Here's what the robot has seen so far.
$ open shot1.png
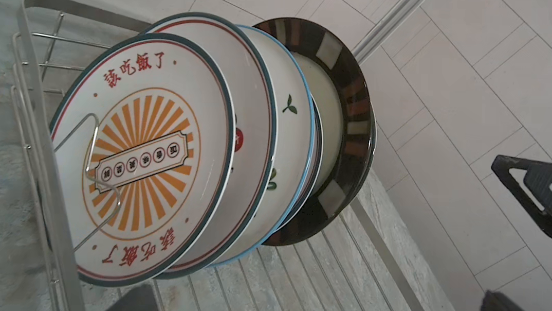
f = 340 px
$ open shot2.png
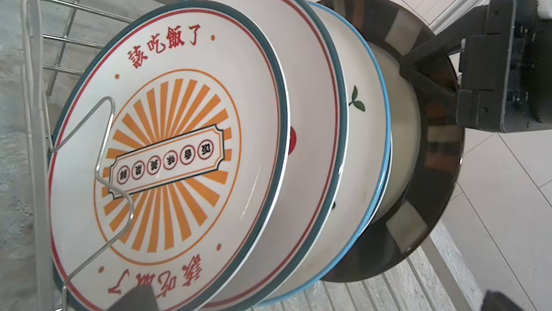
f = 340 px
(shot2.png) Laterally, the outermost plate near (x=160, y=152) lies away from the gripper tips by 9.5 centimeters to the left.
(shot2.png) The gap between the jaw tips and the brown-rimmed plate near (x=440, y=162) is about 17.6 centimeters.
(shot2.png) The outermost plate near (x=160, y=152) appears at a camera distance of 21.3 centimeters.
